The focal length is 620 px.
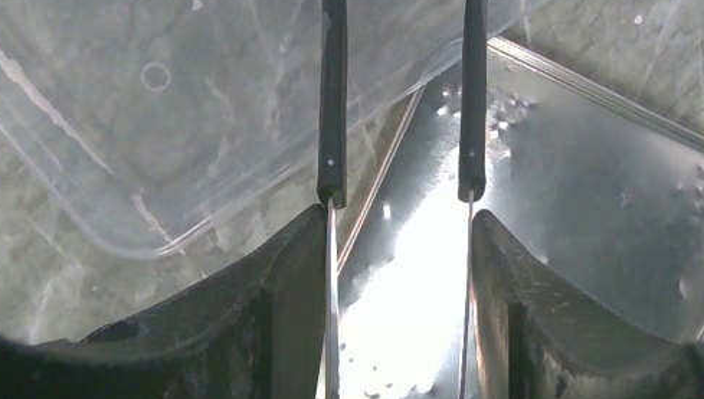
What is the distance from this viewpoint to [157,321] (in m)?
0.085

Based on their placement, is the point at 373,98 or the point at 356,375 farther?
the point at 356,375

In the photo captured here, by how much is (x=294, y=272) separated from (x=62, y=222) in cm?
18.5

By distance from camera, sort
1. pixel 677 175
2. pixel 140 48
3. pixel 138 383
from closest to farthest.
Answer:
pixel 138 383, pixel 140 48, pixel 677 175

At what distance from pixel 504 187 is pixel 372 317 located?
3.19 inches

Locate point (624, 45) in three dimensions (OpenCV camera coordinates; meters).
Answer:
(0.116, -0.065, 0.248)

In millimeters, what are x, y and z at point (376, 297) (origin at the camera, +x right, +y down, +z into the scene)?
(12, 42, 276)

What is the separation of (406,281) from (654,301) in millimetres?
119

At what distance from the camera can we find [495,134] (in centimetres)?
25.7

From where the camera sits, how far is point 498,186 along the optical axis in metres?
0.263

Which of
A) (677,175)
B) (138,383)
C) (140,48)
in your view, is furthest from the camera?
(677,175)

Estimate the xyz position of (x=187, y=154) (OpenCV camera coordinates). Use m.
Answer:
(-0.064, -0.018, 0.256)

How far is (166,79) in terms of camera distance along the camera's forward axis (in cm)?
24.7

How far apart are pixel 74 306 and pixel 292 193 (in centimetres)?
10.0

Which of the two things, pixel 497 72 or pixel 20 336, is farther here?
pixel 20 336

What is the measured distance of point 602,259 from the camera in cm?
27.6

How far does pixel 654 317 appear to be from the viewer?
28.5 centimetres

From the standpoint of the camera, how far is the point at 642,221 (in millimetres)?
271

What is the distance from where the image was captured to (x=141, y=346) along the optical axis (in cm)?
7.3

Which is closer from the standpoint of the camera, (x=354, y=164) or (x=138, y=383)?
(x=138, y=383)

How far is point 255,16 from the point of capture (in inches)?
9.49

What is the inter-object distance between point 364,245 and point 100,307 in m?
0.111

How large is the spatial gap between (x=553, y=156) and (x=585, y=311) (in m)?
0.189
